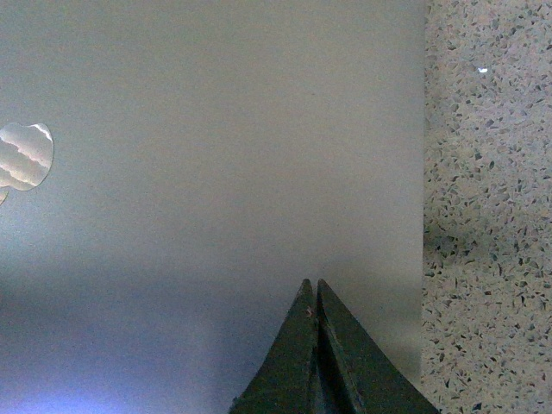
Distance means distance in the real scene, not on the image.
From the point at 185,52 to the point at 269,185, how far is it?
0.183 ft

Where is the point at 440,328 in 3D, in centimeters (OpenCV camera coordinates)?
(6.2, 4.5, 13.0)

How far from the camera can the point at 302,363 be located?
0.07 meters

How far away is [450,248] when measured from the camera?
0.437 feet

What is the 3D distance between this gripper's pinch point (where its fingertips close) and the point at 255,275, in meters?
0.01

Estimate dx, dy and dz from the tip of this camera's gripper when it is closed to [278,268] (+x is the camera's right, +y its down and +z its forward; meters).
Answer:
(-0.007, -0.005, 0.006)

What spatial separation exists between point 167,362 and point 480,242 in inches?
4.74

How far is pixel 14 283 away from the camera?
10.8 cm

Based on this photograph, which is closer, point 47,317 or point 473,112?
point 47,317

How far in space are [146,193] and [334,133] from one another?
0.07m

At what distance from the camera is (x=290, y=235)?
10.8 centimetres

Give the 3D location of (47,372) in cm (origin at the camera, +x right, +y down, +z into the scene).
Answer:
(-6.9, 4.8, 10.2)

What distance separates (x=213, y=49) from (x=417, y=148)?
0.08 meters

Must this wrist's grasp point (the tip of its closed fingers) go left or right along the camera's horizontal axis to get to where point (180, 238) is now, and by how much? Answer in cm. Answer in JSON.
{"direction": "left", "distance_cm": 3.8}

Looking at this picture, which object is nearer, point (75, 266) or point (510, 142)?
point (75, 266)

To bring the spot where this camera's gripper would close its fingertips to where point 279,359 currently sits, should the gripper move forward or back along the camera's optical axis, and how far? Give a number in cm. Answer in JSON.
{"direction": "back", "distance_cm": 3.2}

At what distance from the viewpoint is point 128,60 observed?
119mm

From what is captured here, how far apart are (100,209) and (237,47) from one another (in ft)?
0.23

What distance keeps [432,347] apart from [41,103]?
0.17 meters

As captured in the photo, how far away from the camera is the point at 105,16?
0.404 feet

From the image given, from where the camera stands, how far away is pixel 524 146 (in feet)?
0.44

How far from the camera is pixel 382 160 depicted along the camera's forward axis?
0.401 ft

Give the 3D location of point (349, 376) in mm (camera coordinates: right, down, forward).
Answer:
(14, 32, 66)

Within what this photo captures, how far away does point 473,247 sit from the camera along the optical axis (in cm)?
13.3

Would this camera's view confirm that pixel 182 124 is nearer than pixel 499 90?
Yes
